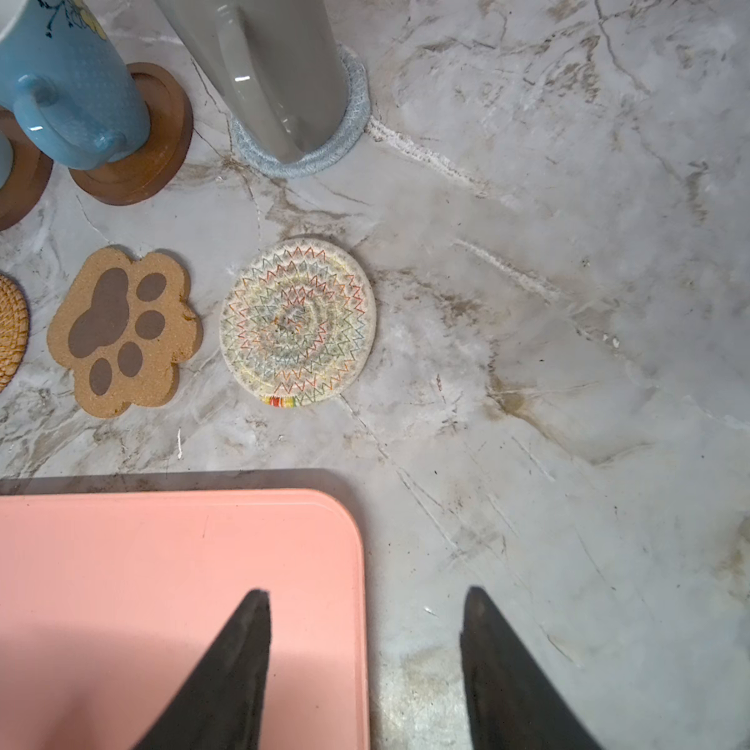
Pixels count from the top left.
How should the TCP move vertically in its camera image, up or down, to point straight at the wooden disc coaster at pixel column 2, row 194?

Up

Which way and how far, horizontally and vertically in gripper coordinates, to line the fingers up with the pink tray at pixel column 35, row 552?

9.1 inches left / 5.8 inches down

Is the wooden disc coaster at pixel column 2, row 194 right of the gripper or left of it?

Left

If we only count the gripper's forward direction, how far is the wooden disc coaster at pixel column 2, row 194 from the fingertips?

12.0 inches

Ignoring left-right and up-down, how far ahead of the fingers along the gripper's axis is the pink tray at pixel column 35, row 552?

5.7 inches

